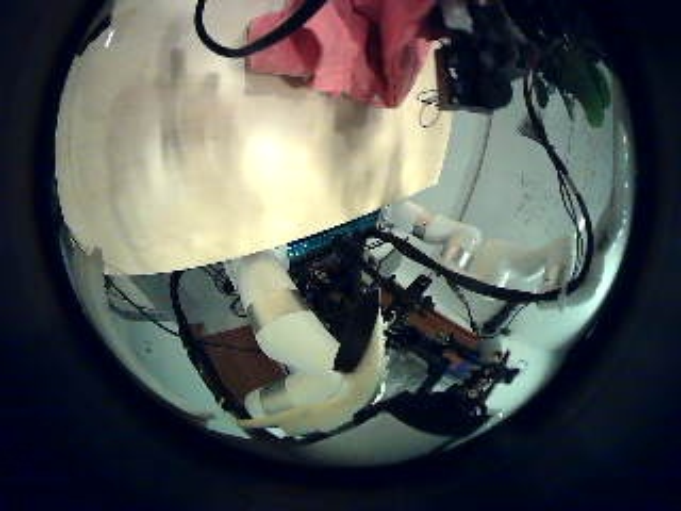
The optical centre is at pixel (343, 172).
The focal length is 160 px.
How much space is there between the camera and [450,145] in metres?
1.03

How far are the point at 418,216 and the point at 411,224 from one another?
33 millimetres

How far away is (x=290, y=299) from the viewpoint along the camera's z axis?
18.3cm

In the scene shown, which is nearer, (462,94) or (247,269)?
(462,94)

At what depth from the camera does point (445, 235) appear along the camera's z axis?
0.38 meters

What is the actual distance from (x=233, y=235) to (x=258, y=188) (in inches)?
3.29

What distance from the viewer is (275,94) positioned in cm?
18.3

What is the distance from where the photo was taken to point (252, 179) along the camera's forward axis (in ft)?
0.65

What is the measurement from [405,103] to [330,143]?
0.24m

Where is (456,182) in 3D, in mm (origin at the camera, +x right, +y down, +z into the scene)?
(832, 70, 1029)

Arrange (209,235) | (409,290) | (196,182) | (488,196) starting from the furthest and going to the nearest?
(488,196) → (409,290) → (209,235) → (196,182)

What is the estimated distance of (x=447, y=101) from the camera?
4.66 inches

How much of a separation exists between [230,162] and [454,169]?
1.28 m

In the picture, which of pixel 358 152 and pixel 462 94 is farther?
pixel 358 152

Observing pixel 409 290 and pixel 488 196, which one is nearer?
pixel 409 290

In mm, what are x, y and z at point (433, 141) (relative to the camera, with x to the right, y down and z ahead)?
(334, -115, 545)

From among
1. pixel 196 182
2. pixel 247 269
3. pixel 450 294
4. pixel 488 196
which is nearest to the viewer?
pixel 196 182

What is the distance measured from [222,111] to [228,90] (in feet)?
0.08

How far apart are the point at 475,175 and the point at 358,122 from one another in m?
1.11

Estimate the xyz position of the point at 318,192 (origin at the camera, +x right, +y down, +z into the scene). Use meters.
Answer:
(-0.043, 0.035, 0.278)

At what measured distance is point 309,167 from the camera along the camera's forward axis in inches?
9.88

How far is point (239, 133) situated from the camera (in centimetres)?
17.0

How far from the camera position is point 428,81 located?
41.4 centimetres
